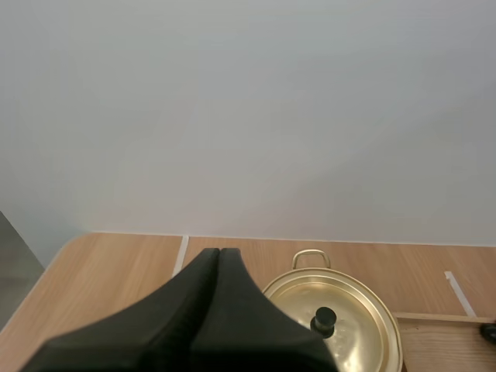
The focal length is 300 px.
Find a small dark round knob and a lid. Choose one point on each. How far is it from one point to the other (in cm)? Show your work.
Small dark round knob: at (322, 323), depth ≈ 32.5 cm
Lid: at (369, 335), depth ≈ 34.4 cm
Offset in the image plane ≈ 6.2 cm
Depth offset = 34.4 − 32.5 = 1.9 cm
Total distance = √(offset in the image plane² + depth offset²) = √(6.2² + 1.9²) = 6.5 cm
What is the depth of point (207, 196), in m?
0.505
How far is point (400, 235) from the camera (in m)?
0.536
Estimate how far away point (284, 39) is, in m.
0.355
